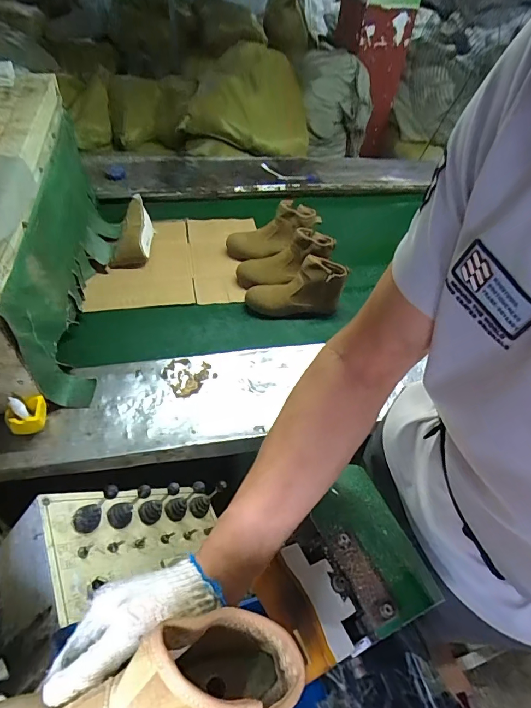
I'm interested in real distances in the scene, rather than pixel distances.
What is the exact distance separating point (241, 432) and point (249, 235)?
0.660m

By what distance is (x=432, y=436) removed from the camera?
50.1 centimetres

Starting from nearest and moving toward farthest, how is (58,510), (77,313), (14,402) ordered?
(58,510) < (14,402) < (77,313)

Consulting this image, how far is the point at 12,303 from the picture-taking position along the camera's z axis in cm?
72.2

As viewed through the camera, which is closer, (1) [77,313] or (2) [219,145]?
(1) [77,313]

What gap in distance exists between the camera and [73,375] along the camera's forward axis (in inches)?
35.70

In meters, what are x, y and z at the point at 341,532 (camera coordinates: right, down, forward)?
(0.079, 0.187, 0.439)

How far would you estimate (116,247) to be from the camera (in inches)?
48.14

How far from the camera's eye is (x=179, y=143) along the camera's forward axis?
2.253 metres

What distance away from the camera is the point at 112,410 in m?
0.868

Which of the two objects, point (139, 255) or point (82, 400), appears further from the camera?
point (139, 255)

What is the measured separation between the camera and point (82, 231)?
3.900ft

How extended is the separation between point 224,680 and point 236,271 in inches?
41.32

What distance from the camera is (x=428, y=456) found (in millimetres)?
505

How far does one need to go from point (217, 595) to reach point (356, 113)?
2502 mm

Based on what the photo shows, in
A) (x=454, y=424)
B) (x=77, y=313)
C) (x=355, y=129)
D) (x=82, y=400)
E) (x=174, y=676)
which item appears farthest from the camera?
(x=355, y=129)

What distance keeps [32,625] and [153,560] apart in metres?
0.180

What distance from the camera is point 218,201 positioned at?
4.794 ft

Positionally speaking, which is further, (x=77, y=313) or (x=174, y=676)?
(x=77, y=313)

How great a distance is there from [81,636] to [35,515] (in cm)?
35.9

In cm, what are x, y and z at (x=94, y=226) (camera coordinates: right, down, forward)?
(-49.8, -36.9, 122.1)

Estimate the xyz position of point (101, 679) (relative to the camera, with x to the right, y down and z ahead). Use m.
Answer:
(-0.115, 0.227, 0.294)

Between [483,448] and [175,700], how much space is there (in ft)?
0.851
